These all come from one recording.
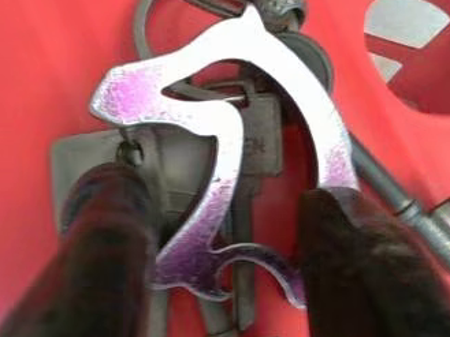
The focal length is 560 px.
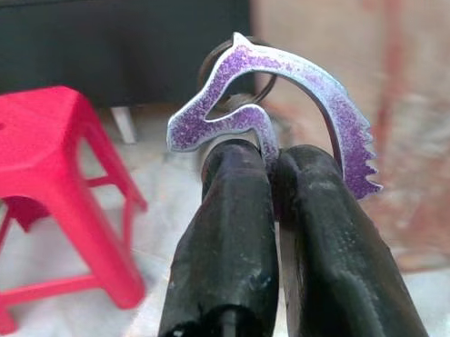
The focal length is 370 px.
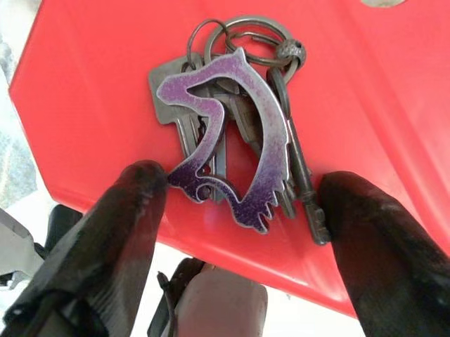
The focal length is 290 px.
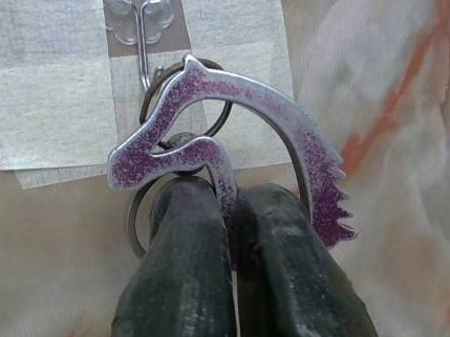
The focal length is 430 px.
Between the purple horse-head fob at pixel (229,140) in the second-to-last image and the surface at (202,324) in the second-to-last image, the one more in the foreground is the purple horse-head fob at pixel (229,140) in the second-to-last image.
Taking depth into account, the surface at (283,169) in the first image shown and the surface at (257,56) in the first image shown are 0.023 metres apart.
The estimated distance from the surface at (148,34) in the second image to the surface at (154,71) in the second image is 0.108 metres.
